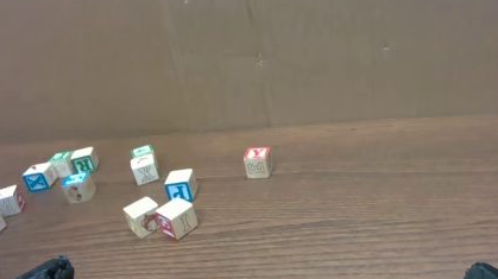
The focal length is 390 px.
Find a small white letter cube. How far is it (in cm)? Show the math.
Location: (140, 211)
Endpoints: (136, 202), (152, 231)
Apparent size = √((152 - 136)² + (231 - 202)²) = 33 px
True size ≈ 3.7 cm
Distance from the camera = focal length · true size / apparent size = 390 · 3.7 / 33 = 43.7 cm
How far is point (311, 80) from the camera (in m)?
0.614
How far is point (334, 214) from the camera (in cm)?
41.6
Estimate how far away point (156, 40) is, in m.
0.638
